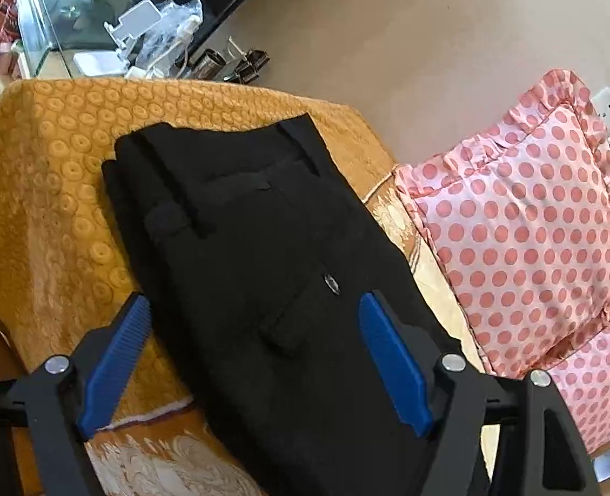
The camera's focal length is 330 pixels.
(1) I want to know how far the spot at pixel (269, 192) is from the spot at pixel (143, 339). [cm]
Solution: About 10.2 centimeters.
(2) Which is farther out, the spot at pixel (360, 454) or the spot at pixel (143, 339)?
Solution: The spot at pixel (360, 454).
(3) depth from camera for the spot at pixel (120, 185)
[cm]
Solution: About 11.6 centimeters.
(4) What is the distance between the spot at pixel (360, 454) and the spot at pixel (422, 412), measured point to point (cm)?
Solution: About 10.2 centimeters.
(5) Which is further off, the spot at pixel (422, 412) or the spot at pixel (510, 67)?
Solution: The spot at pixel (510, 67).
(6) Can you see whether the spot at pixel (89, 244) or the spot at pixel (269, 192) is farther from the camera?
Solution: The spot at pixel (269, 192).
